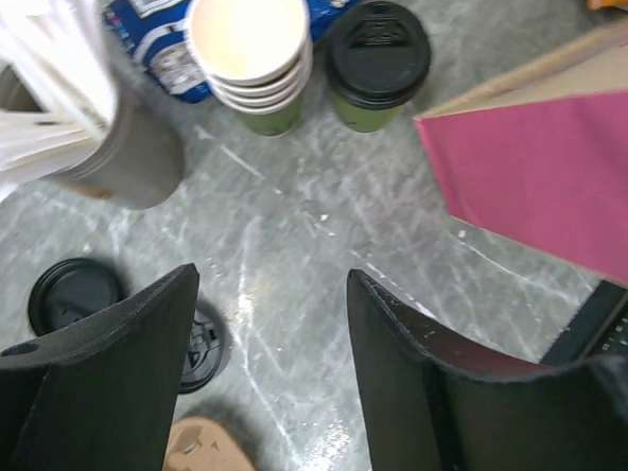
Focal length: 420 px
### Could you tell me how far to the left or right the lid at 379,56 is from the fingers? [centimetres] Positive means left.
-7.7

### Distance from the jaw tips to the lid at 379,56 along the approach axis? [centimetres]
23.6

